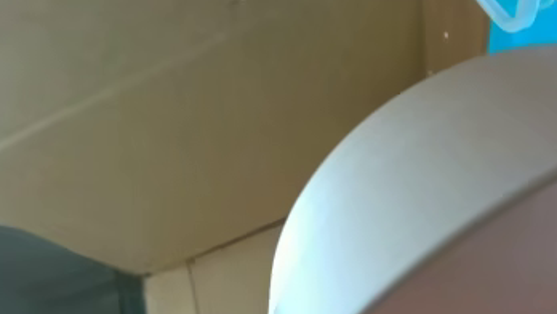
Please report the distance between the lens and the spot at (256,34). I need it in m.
Around 0.690 m.
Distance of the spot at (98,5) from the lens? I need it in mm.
Looks like 565 mm.
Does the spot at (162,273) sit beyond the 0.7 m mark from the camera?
yes
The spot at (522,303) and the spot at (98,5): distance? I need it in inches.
Best guess: 21.3 in.
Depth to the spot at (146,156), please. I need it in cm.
I'd estimate 81.4 cm.
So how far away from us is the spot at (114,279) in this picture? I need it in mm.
Roughly 3085 mm from the viewpoint.
